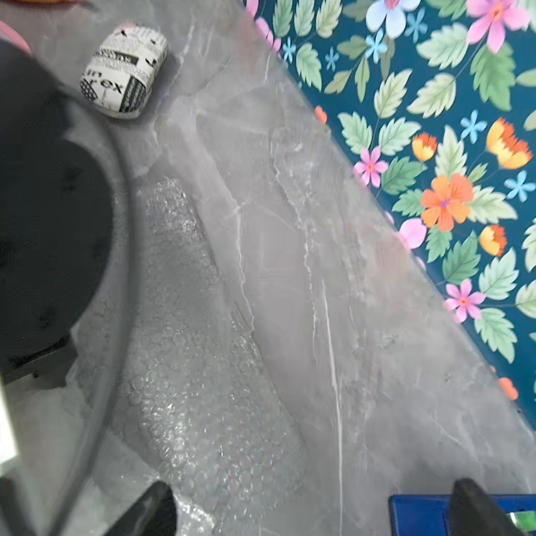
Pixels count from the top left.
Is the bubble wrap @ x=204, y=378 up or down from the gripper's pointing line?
down
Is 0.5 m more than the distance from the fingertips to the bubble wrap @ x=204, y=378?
yes
